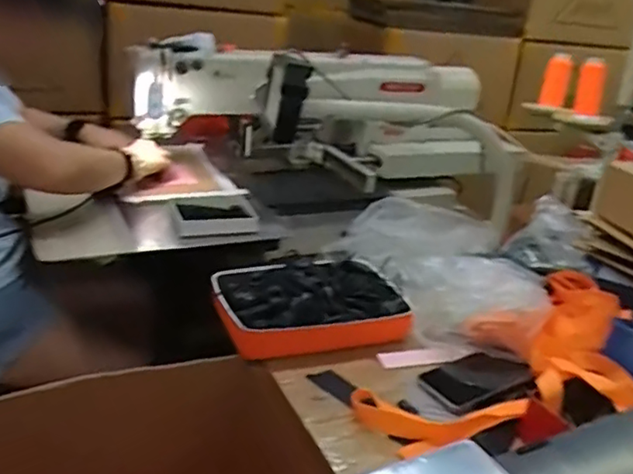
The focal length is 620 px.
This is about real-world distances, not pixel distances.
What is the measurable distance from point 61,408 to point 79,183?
42.9 cm

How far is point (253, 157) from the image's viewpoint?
138.6 centimetres

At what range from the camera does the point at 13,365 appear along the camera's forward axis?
3.432 feet

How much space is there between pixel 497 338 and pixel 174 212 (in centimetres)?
60.0

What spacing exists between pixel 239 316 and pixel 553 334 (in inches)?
16.43

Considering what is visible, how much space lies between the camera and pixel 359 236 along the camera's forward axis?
1.108 metres

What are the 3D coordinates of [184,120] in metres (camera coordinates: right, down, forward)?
(-0.267, -0.235, 1.242)

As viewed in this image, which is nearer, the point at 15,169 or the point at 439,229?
the point at 15,169

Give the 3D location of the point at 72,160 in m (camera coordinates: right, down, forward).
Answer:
(-0.378, -0.118, 0.955)

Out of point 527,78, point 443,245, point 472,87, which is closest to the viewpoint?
point 443,245

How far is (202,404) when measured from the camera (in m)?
0.756

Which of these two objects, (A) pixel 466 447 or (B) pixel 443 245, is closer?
(A) pixel 466 447

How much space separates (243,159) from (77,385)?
0.778 metres

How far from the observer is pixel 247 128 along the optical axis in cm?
130.0

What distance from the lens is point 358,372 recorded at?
0.815 meters

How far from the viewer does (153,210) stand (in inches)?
44.07

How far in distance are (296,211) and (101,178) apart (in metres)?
0.358

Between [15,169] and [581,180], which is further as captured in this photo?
[581,180]

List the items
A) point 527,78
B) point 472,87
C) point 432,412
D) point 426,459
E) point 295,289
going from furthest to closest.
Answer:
1. point 527,78
2. point 472,87
3. point 295,289
4. point 432,412
5. point 426,459

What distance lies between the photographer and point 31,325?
105.1 centimetres

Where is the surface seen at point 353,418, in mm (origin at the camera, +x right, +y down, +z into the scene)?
(42, 208, 704)

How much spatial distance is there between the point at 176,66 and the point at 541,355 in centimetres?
84.9

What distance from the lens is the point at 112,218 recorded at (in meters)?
1.026
